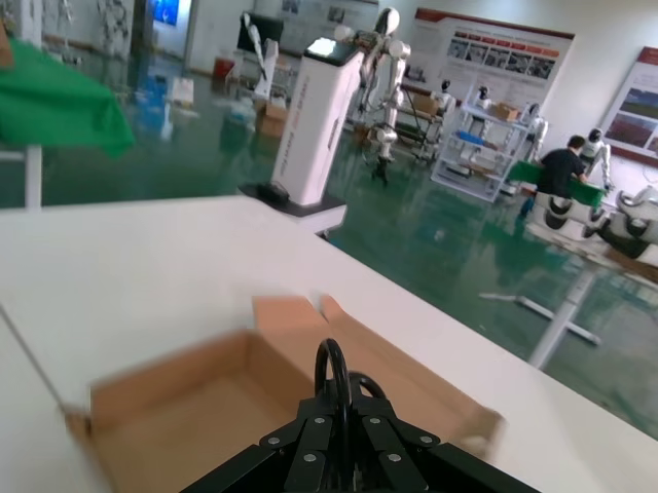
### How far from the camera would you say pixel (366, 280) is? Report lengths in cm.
roughly 77.6 centimeters

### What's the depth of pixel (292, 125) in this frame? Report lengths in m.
roughly 2.258 meters

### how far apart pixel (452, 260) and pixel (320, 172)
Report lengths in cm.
roughly 138.1 centimeters

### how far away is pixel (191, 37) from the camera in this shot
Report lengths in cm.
roughly 595.6 centimeters

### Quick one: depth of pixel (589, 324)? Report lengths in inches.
roughly 102.1 inches

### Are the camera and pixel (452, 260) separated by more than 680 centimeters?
no

